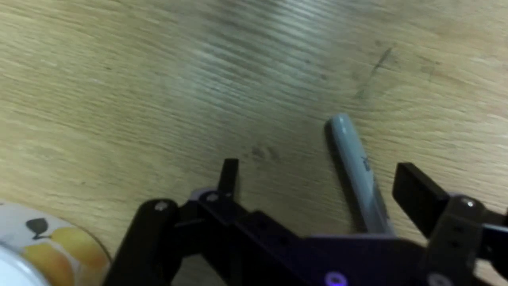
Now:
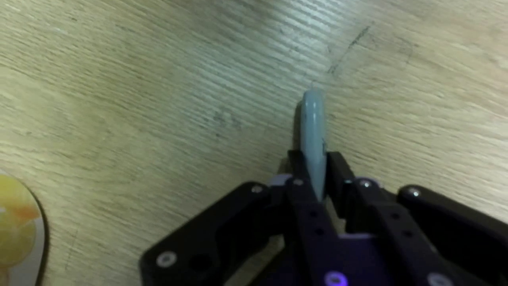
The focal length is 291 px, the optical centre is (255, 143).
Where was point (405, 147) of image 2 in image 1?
[432, 162]
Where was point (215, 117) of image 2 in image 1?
[254, 152]
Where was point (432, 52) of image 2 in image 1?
[453, 68]
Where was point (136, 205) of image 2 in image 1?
hidden
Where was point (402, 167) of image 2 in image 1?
hidden
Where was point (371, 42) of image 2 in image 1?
[394, 63]
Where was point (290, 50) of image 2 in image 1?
[318, 79]
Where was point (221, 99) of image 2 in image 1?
[257, 133]
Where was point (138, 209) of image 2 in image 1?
hidden
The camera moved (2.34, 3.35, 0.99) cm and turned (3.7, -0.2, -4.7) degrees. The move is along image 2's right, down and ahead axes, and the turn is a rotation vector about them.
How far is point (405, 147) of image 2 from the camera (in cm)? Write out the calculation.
Match in image 1: (432, 162)
Lens distortion: small
Corrected for the turn = (432, 162) rotated by (-3.7, 0.2, 4.7) degrees = (432, 196)
Shift in y = 196 - 147 = 49 px
Pixels from centre = 196 - 143 = 53 px
Depth = (focal length * move down - pixels from centre * move ahead) / shift = (291 * 3.35 - 53 * 0.99) / 49 = (974.85 - 52.47) / 49 = 922.38 / 49 = 18.8 cm
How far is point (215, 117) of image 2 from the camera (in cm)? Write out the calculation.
Match in image 1: (254, 152)
Lens distortion: small
Corrected for the turn = (254, 152) rotated by (-3.7, 0.2, 4.7) degrees = (254, 171)
Shift in y = 171 - 117 = 54 px
Pixels from centre = 171 - 143 = 28 px
Depth = (focal length * move down - pixels from centre * move ahead) / shift = (291 * 3.35 - 28 * 0.99) / 54 = (974.85 - 27.72) / 54 = 947.13 / 54 = 17.5 cm
